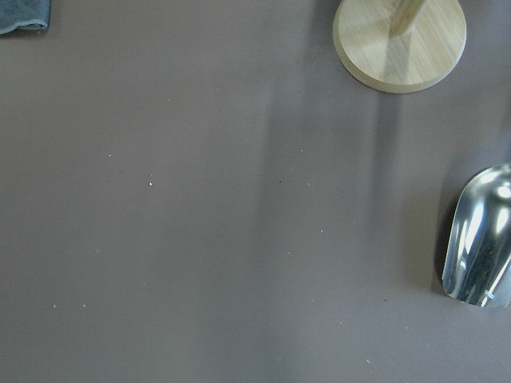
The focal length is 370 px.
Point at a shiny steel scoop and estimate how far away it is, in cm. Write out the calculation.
Position in the image: (476, 278)
Edge pixels: (476, 175), (476, 304)
Span in the image = 304 - 175 = 129 px
Real span ≈ 12.8 cm
Distance = focal length · real span / span in the image = 370 · 12.8 / 129 = 36.7 cm
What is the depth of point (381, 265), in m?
0.392
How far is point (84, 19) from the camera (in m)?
0.463
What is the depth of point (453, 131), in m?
0.409
